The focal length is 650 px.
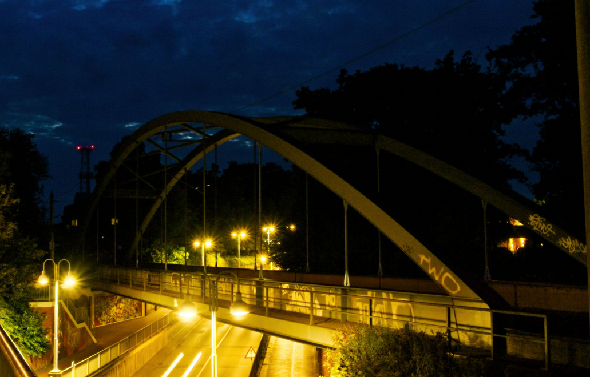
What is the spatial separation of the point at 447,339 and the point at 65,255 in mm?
42896

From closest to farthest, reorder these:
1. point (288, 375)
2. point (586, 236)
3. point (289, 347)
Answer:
point (586, 236), point (288, 375), point (289, 347)

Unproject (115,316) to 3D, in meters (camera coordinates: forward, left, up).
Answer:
(42.42, 11.76, -8.36)

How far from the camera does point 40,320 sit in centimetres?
2953

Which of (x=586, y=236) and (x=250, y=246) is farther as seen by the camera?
(x=250, y=246)

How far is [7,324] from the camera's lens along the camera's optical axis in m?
25.6

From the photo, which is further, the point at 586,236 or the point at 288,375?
the point at 288,375

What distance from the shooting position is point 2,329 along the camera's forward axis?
14.6 ft

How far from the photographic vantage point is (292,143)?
20.5 m

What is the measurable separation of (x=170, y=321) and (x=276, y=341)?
6465 millimetres

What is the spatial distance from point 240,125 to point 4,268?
1233 cm

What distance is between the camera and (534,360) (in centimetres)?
1099

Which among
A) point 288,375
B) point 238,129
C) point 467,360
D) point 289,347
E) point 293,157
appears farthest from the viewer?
point 289,347

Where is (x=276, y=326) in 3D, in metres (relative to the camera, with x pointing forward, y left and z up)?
(16.10, 0.48, -3.39)

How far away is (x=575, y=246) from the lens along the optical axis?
15.6 m

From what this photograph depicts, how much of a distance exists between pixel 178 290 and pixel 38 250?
9501mm

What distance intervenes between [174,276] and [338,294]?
11.6 m

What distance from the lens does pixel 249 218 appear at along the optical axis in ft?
209

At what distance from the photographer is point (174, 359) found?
33.9 metres

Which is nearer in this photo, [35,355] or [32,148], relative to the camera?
[35,355]

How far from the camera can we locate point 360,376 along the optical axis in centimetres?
1161

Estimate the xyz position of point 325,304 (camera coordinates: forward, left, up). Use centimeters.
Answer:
(1549, -72, -273)

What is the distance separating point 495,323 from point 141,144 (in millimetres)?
30003
